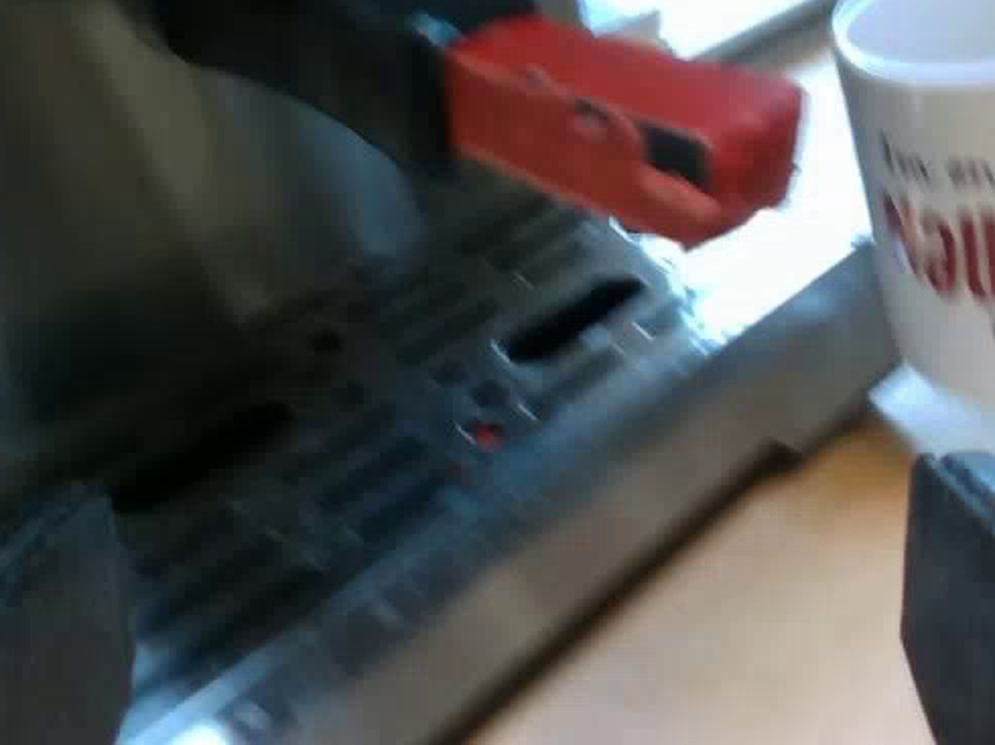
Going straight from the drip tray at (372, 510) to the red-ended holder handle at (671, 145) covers 18.4 cm.
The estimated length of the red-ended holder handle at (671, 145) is 4.9 cm.
